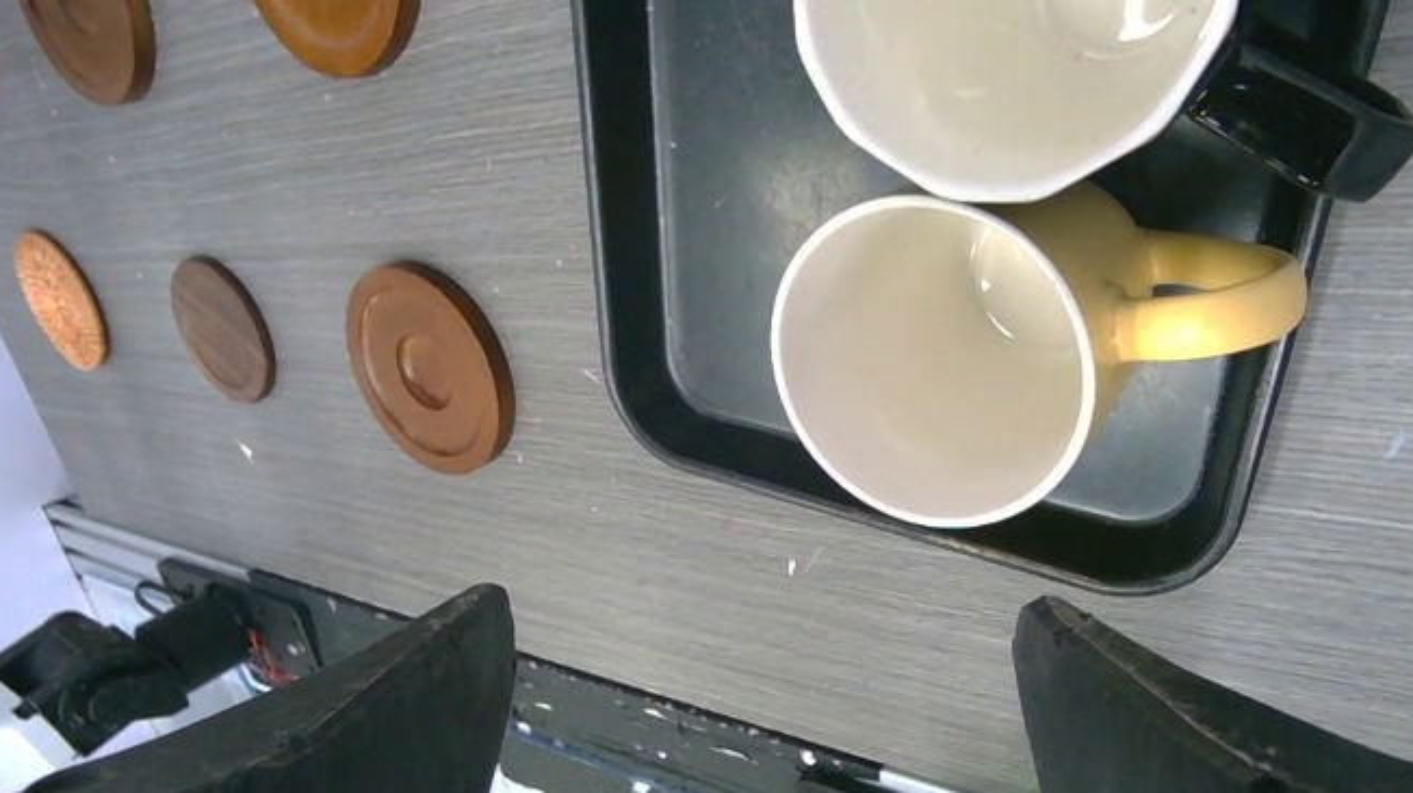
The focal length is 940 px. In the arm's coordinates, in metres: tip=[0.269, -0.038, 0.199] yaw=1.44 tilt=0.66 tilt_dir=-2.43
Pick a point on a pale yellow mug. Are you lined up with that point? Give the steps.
Pale yellow mug: pixel (967, 317)
Spot straight below the gripper: (1065, 334)
Gap right in the picture ≈ -0.027 m
Gap up in the picture ≈ 0.006 m
Picture right, in the arm's axes = (cos(yaw), sin(yaw)) = (cos(1.44), sin(1.44)) = (0.130, 0.991)
Picture up, in the arm's axes = (-sin(yaw), cos(yaw)) = (-0.991, 0.130)
Move = gap right × picture right + gap up × picture up = -0.027 × (0.130, 0.991) + 0.006 × (-0.991, 0.130) = (-0.009, -0.026) m
Goal = tip + move = (0.269, -0.038) + (-0.009, -0.026) = (0.260, -0.064) m
Distance to move = √((-0.009)² + (-0.026)²) = 0.028 m
Lined up (within 0.02 m)? 0.028 ≥ 0.02, so no
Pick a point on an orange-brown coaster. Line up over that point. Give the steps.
Orange-brown coaster: pixel (432, 375)
Spot straight below the gripper: (1065, 334)
Gap right in the picture ≈ -0.314 m
Gap up in the picture ≈ -0.069 m
Picture right, in the arm's axes = (cos(yaw), sin(yaw)) = (cos(1.44), sin(1.44)) = (0.130, 0.991)
Picture up, in the arm's axes = (-sin(yaw), cos(yaw)) = (-0.991, 0.130)
Move = gap right × picture right + gap up × picture up = -0.314 × (0.130, 0.991) + (-0.069) × (-0.991, 0.130) = (0.028, -0.320) m
Goal = tip + move = (0.269, -0.038) + (0.028, -0.320) = (0.297, -0.358) m
Distance to move = √(0.028² + (-0.320)²) = 0.321 m
Lined up before the move (within 0.02 m)? 0.321 ≥ 0.02, so no
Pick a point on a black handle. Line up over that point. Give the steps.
Black handle: pixel (1307, 115)
Spot straight below the gripper: (1065, 334)
Gap right in the picture ≈ 0.057 m
Gap up in the picture ≈ 0.070 m
Picture right, in the arm's axes = (cos(yaw), sin(yaw)) = (cos(1.44), sin(1.44)) = (0.130, 0.991)
Picture up, in the arm's axes = (-sin(yaw), cos(yaw)) = (-0.991, 0.130)
Move = gap right × picture right + gap up × picture up = 0.057 × (0.130, 0.991) + 0.070 × (-0.991, 0.130) = (-0.062, 0.066) m
Goal = tip + move = (0.269, -0.038) + (-0.062, 0.066) = (0.207, 0.028) m
Distance to move = √((-0.062)² + 0.066²) = 0.091 m
Lined up before the move (within 0.02 m)? 0.091 ≥ 0.02, so no
